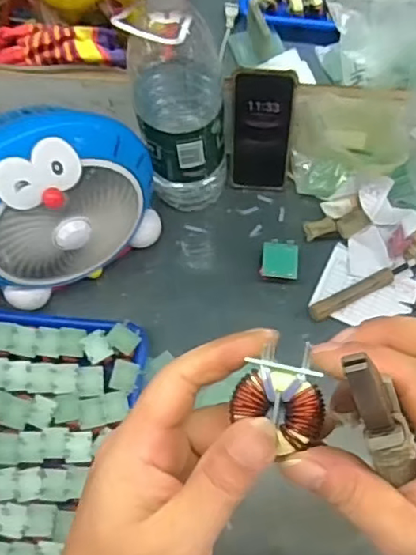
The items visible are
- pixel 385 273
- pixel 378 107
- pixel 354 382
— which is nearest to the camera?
pixel 354 382

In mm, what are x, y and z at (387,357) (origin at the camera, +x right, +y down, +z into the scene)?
(77, 34, 239)

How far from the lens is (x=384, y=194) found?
78.6cm

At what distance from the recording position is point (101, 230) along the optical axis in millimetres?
712

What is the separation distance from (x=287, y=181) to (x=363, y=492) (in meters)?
0.655

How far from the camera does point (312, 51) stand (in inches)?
37.39

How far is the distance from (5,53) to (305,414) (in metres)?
0.749

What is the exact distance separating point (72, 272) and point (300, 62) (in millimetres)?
489

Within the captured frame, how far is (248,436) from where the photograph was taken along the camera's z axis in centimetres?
23.5

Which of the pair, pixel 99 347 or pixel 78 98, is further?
pixel 78 98

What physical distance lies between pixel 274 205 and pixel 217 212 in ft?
0.271

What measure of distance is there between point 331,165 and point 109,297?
353 millimetres

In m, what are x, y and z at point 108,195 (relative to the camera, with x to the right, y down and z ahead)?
(-0.110, -0.089, 0.685)

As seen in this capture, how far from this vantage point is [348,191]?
0.795m

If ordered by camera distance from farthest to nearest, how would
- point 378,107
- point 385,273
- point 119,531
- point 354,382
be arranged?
point 385,273 → point 378,107 → point 119,531 → point 354,382

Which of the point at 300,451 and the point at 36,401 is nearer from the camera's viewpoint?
the point at 300,451

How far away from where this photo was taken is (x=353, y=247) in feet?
2.622

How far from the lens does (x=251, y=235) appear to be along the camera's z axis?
2.731 ft

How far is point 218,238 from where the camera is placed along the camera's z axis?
0.842m

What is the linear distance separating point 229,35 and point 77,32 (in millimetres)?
244

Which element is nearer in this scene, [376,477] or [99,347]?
[376,477]

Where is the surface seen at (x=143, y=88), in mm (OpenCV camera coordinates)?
(-72, -215, 713)

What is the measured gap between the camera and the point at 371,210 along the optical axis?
78.8 cm
